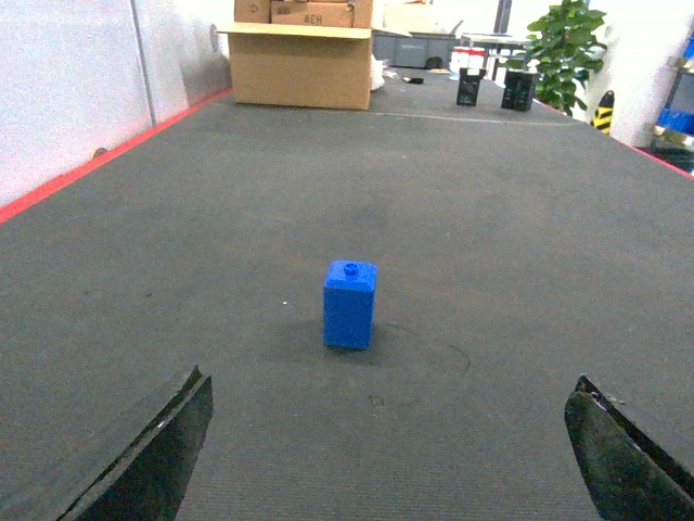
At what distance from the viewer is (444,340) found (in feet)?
1.428

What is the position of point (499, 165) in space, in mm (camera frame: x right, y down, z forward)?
(319, -236, 981)

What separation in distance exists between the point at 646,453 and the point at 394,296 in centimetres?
41.9

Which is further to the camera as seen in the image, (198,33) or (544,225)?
(198,33)

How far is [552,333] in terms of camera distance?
45.2cm

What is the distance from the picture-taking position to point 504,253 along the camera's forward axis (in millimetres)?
607

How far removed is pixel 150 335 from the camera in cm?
42.5

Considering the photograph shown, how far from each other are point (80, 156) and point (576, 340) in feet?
3.130

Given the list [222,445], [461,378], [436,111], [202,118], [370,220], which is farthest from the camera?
[436,111]

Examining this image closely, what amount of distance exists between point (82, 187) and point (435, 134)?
870mm

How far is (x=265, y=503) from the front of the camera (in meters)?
0.288

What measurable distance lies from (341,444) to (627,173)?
3.145 feet

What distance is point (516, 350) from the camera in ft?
1.401

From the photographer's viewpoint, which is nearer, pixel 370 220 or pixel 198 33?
pixel 370 220

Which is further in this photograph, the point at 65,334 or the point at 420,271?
the point at 420,271

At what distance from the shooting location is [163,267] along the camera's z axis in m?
0.537

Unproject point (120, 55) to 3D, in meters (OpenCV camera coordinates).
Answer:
(-0.549, -0.500, 1.009)

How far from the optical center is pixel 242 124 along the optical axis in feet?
3.986

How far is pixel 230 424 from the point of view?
0.340 m

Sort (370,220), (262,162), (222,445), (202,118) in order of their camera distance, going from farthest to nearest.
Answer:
(202,118) > (262,162) > (370,220) > (222,445)

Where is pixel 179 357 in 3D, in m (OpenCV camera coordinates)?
(-0.163, 0.080, 0.401)

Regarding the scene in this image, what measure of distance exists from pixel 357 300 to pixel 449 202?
0.439 meters

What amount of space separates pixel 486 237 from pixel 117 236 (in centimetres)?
52.9
